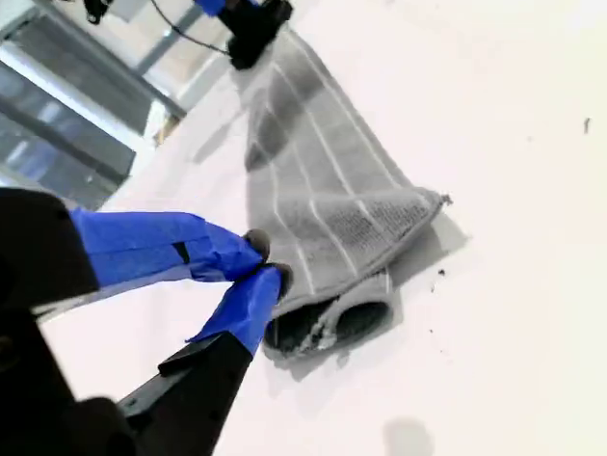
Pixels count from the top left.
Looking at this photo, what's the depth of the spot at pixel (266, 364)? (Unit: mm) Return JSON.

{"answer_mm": 250}

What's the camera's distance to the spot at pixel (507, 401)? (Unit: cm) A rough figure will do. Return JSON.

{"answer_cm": 16}

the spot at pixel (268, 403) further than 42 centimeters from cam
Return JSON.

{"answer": false}

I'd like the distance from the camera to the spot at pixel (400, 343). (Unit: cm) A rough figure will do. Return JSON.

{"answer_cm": 20}

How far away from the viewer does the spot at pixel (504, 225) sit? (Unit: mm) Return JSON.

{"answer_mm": 190}

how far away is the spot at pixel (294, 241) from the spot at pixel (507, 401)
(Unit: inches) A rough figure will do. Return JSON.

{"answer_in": 5}

